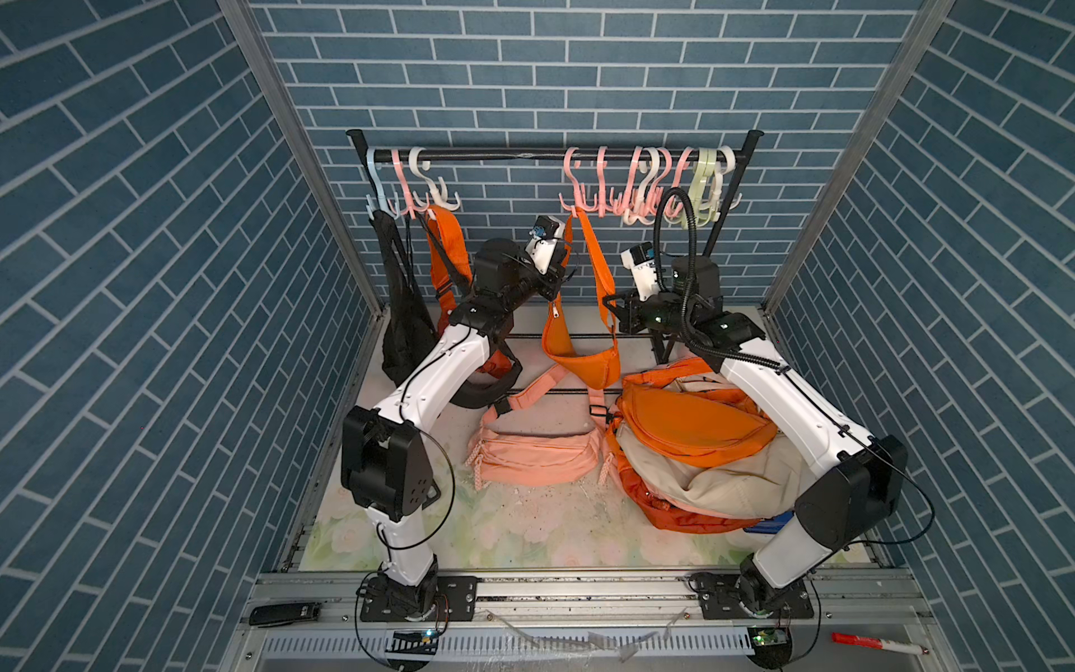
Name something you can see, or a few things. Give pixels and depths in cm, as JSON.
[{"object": "beige bag", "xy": [765, 484], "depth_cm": 68.9}, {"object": "white hook right end", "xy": [725, 158], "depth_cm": 65.5}, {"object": "black bag", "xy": [412, 325], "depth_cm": 87.5}, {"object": "white hook", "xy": [435, 197], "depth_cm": 72.8}, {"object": "black clothes rack", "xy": [365, 154], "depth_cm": 63.8}]
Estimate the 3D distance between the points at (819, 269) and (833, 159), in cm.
25.8
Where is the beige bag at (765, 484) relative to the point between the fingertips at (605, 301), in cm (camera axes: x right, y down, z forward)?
25.7, 31.4, -9.4
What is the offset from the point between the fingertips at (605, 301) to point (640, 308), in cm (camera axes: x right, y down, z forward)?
5.0, 2.1, -8.7
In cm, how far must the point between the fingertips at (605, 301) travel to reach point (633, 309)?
10.7
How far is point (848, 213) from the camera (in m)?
0.949
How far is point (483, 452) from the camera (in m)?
0.870
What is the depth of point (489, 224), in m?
1.057
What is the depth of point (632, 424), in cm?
85.0
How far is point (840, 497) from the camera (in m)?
0.438
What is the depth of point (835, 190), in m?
0.959
